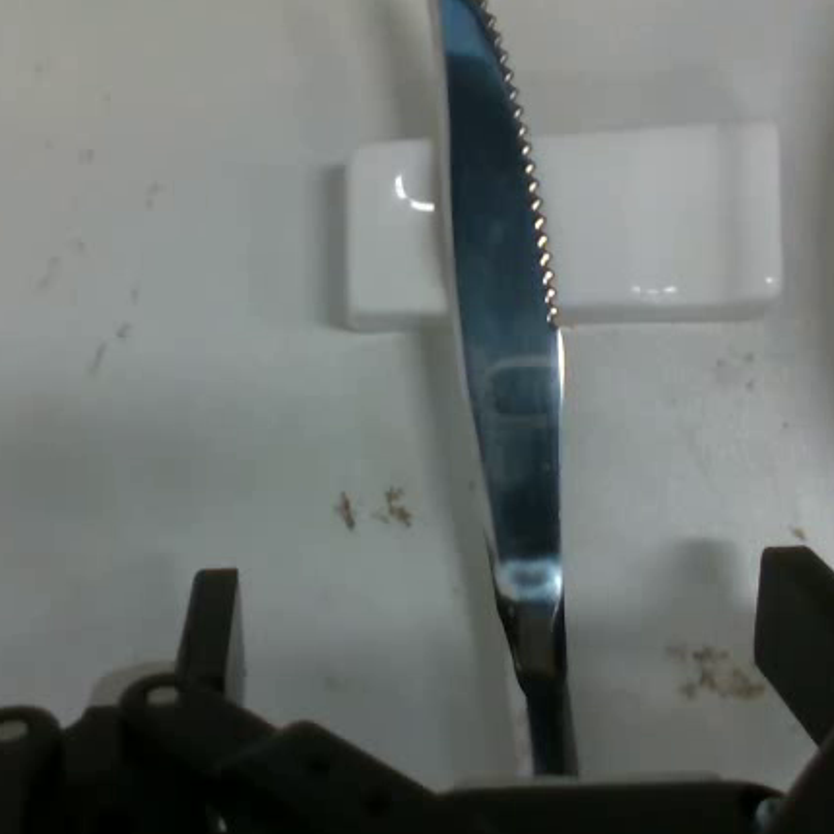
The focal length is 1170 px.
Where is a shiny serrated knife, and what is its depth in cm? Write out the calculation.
Position in the image: (503, 344)
Edge pixels: (463, 389), (562, 378)
Span in the image = √((562 − 463)² + (389 − 378)²) = 100 px
Physical span ≈ 1.7 cm
Distance from the camera = focal length × physical span ÷ span in the image = 1170 × 1.7 ÷ 100 = 19.9 cm
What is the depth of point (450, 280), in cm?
20.4
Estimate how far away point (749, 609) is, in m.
0.208
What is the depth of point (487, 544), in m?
0.206
